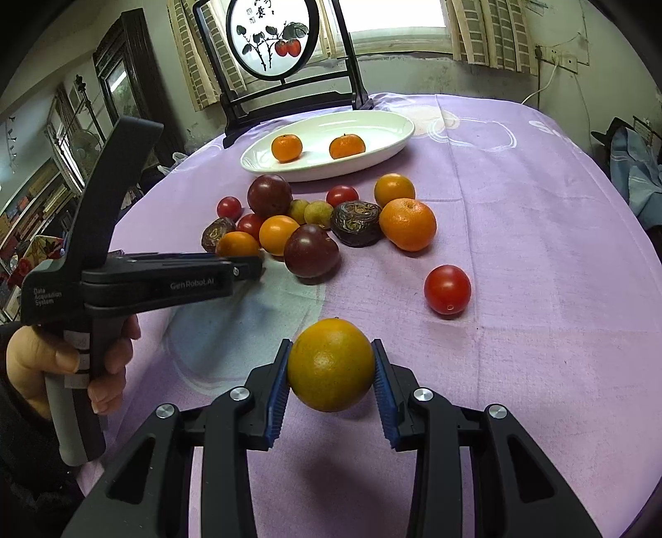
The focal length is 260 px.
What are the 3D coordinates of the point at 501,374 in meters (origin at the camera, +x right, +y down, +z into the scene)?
(0.096, 0.053, 0.115)

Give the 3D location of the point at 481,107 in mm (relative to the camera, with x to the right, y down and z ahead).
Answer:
(316, -368, 374)

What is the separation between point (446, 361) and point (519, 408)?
0.054 meters

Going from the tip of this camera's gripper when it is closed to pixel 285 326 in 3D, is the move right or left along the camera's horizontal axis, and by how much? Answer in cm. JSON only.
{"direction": "left", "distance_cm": 3.3}

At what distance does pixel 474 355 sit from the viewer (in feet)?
0.417

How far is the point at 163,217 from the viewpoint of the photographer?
36.1 centimetres

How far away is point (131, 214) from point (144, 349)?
0.429m

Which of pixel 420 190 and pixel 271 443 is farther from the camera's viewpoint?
pixel 420 190

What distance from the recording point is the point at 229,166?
0.419 meters

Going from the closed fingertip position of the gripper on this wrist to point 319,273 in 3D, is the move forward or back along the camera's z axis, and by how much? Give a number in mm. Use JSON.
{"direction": "forward", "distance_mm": 51}

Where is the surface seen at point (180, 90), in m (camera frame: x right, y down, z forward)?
(-0.963, -1.214, 1.048)

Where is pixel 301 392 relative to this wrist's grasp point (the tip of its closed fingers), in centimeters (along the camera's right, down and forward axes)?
(-1.3, 0.8, -3.4)

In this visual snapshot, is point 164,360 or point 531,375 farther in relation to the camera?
point 164,360

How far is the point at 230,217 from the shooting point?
0.270 metres

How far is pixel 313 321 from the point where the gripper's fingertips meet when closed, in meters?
0.044

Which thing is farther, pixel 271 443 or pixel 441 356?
pixel 441 356

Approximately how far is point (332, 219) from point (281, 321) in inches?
3.69

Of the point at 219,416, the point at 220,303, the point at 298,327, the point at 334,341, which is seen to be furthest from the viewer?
the point at 220,303

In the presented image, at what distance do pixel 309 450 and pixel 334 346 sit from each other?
0.070 metres

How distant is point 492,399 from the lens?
0.108m

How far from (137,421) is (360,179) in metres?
0.332

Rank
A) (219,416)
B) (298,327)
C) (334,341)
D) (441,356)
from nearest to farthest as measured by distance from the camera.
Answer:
(219,416) → (334,341) → (441,356) → (298,327)

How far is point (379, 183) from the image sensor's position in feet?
0.700

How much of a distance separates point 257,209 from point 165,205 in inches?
12.23

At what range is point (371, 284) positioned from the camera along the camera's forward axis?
0.178 metres

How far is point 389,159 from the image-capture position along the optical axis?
295mm

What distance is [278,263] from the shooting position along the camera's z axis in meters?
0.214
